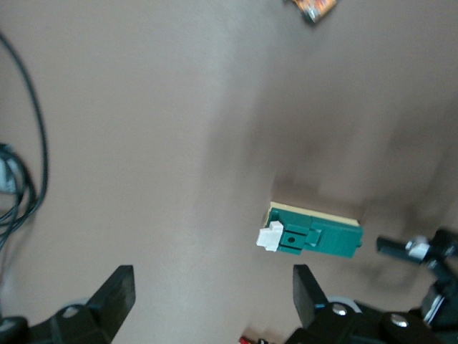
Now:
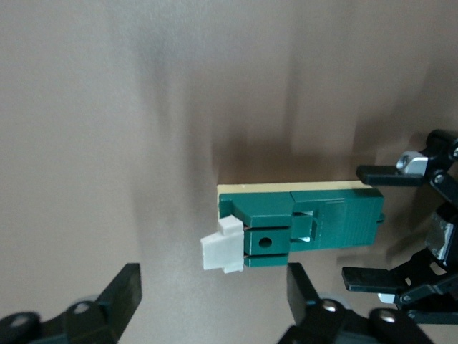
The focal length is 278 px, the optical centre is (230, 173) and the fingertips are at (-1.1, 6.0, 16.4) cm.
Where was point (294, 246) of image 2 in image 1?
[306, 246]
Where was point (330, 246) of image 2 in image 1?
[326, 252]
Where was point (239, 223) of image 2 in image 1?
[281, 226]
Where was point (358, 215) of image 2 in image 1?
[346, 239]
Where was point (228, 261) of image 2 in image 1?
[269, 244]
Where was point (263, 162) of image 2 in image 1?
[300, 195]
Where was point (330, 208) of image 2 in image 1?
[331, 231]
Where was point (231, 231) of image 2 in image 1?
[276, 229]
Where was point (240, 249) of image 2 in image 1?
[278, 240]
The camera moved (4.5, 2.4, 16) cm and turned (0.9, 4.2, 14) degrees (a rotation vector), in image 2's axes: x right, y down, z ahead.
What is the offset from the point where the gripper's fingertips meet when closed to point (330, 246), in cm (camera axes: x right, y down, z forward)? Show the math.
Match in image 1: (326, 252)
Lens distortion: small
With the camera's turn undone = (326, 252) rotated by (-0.9, -4.2, -14) degrees = (321, 232)
Parallax in y = 232 − 246 = -14 px
Pixels from centre = 232 − 173 = 59 px
Depth = (focal length × move down − pixels from centre × move ahead) / parallax = (278 × 2.4 − 59 × 16) / (-14) = (667.2 − 944) / (-14) = -276.8 / (-14) = 19.8 cm
Right of the camera = (x − centre x) × depth / focal length = (330 − 230) × 19.8 / 278 = 7.1 cm
Down from the camera = (y − centre y) × depth / focal length = (246 − 173) × 19.8 / 278 = 5.2 cm
From the fingertips = (right, down, depth) − fingertips = (7.1, 5.2, 19.8) − (-1.1, 6.0, 16.4) = (8.2, -0.8, 3.4) cm
If I closed now, would that point be between the fingertips? no
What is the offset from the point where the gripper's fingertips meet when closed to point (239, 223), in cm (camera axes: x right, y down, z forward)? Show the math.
Match in image 1: (281, 226)
Lens distortion: small
With the camera's turn undone = (281, 226) rotated by (-0.9, -4.2, -14) degrees = (272, 218)
Parallax in x = 272 − 239 = 33 px
Pixels from centre = 272 − 230 = 42 px
Depth = (focal length × move right − pixels from centre × move ahead) / parallax = (278 × 4.5 − 42 × 16) / 33 = (1251 − 672) / 33 = 579 / 33 = 17.5 cm
Right of the camera = (x − centre x) × depth / focal length = (239 − 230) × 17.5 / 278 = 0.6 cm
Down from the camera = (y − centre y) × depth / focal length = (223 − 173) × 17.5 / 278 = 3.1 cm
From the fingertips = (right, down, depth) − fingertips = (0.6, 3.1, 17.5) − (-1.1, 6.0, 16.4) = (1.7, -2.9, 1.1) cm
If I closed now, would that point be between the fingertips? no
